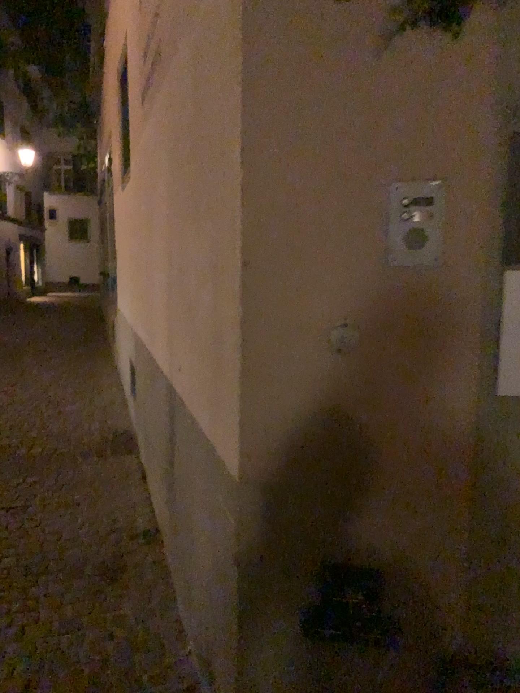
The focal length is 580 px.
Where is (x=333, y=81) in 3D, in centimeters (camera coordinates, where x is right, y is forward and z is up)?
(16, 126, 56)

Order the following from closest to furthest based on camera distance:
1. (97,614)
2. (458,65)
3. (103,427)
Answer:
(458,65), (97,614), (103,427)

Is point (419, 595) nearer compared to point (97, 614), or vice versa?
point (419, 595)

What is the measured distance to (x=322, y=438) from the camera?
137cm

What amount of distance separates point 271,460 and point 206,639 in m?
0.90

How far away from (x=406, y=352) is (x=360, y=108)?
1.79ft

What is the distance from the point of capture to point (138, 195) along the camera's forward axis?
145 inches

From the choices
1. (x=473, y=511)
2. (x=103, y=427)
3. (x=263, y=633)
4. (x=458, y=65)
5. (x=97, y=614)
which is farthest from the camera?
(x=103, y=427)

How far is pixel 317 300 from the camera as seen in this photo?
1.33m

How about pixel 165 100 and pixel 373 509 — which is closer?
pixel 373 509

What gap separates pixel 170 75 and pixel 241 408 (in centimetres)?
156

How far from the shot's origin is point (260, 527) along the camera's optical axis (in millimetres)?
1421

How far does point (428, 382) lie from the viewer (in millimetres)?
1312

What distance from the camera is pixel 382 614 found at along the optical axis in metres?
1.39

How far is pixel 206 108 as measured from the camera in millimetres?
1660

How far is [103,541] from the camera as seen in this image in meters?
2.97

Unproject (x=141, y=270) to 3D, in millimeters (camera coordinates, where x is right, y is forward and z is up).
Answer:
(-737, 3625, 426)

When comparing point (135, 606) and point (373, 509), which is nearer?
point (373, 509)

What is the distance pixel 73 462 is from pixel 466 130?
3615mm

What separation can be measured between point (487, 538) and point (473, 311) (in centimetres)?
52

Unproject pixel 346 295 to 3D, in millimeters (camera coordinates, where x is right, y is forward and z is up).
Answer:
(200, 1319, 100)

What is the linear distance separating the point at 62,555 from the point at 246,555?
1773 millimetres

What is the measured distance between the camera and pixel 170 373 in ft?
8.48
